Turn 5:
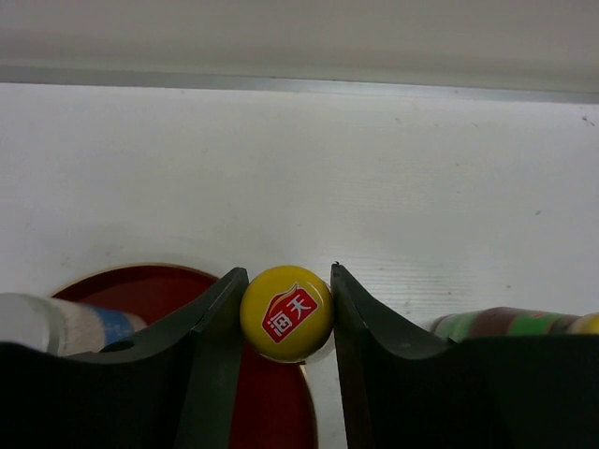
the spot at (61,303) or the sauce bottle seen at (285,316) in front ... the sauce bottle seen at (285,316)
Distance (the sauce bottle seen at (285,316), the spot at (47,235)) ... 357 millimetres
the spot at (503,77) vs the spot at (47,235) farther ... the spot at (503,77)
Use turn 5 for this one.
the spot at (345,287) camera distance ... 115 millimetres
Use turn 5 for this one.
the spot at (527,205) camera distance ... 391 millimetres
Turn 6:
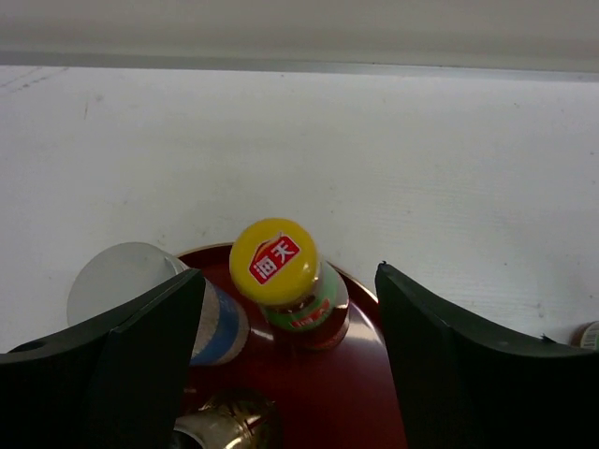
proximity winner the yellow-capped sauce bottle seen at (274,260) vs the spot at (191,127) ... the yellow-capped sauce bottle seen at (274,260)
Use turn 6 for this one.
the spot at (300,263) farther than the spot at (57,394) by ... 72 millimetres
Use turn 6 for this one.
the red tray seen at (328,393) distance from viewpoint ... 290 millimetres
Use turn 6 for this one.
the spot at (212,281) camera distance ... 330 millimetres
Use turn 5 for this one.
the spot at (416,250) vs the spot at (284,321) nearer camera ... the spot at (284,321)
